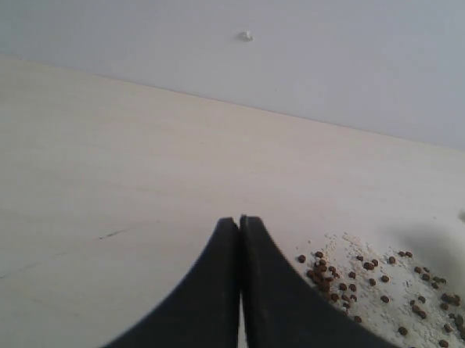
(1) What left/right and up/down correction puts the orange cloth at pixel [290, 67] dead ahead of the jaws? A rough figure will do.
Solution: The camera can't see the orange cloth from here.
